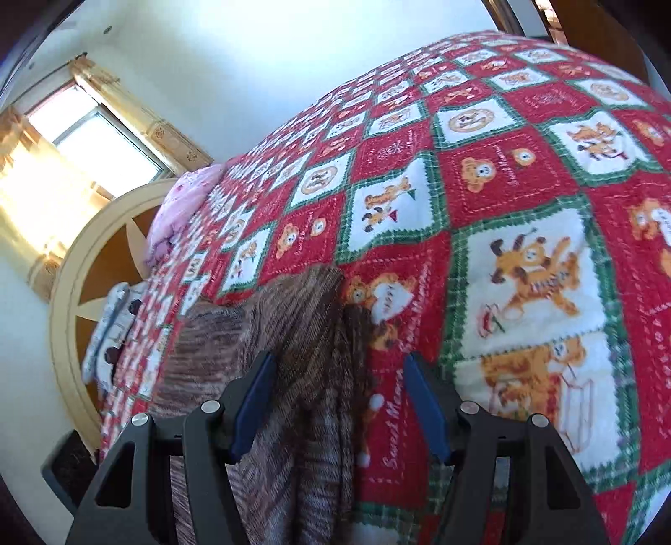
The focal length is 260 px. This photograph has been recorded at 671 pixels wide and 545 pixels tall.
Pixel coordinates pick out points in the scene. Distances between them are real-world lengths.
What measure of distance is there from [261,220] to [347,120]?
0.842 ft

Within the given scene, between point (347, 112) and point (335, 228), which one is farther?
point (347, 112)

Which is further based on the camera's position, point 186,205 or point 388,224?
point 186,205

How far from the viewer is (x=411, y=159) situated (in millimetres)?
205

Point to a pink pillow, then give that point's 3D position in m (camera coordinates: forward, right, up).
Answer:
(180, 214), at (1.004, -0.730, 0.345)

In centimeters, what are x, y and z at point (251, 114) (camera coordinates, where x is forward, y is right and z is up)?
(164.2, -69.6, 139.5)

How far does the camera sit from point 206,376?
0.17 metres

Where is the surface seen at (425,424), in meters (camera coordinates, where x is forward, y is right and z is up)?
(0.080, 0.031, -0.049)

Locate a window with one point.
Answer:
[84,138]

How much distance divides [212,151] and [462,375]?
224.8cm

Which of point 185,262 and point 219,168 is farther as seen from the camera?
point 219,168

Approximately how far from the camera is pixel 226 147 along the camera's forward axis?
1.85 meters

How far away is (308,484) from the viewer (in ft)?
0.31

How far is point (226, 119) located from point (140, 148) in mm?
759

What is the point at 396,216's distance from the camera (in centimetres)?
17.8

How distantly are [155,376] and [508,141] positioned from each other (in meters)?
0.56

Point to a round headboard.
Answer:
(76, 268)

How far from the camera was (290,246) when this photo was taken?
245mm

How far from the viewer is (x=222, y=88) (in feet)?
4.69

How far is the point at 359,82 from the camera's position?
0.66 metres
